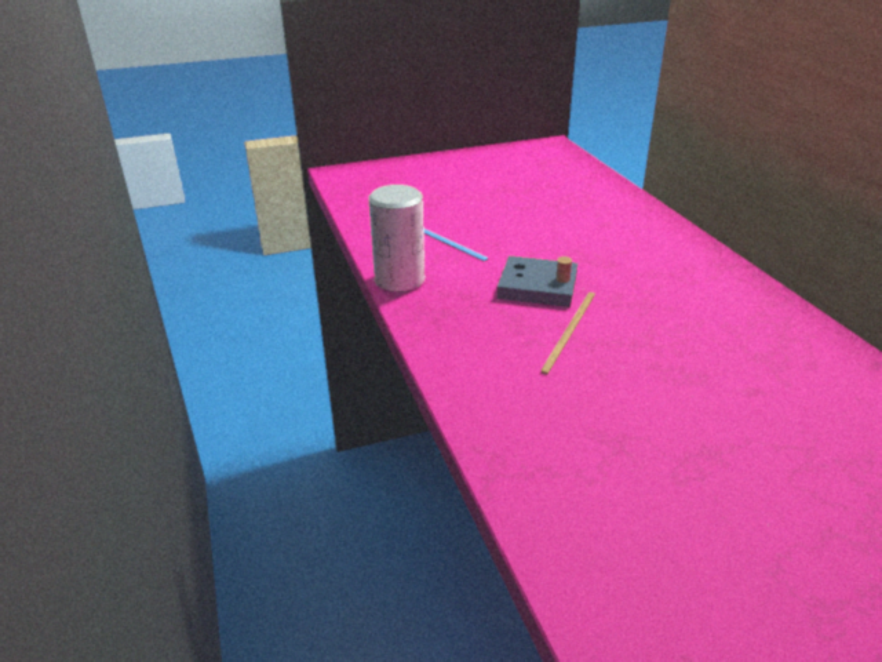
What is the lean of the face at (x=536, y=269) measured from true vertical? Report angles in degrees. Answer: 90 deg
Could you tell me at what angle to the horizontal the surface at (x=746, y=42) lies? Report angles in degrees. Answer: 90 deg
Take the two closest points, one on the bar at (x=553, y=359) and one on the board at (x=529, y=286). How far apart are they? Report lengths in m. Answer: 0.011 m
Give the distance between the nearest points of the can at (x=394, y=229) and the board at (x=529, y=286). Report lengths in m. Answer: 0.099 m
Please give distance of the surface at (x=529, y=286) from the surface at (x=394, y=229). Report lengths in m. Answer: 0.180 m
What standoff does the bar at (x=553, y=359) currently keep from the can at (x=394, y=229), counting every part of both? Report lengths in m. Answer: 0.200 m
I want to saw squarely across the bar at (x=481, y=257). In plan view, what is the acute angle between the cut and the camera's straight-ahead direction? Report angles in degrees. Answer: 46 deg
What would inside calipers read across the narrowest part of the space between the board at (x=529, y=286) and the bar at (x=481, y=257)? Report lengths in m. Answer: 0.034 m
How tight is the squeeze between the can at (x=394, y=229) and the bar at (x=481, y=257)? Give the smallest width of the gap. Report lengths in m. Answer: 0.084 m
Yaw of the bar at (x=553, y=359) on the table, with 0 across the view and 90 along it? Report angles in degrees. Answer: 64 deg
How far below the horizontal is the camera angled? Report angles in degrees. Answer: 34 deg
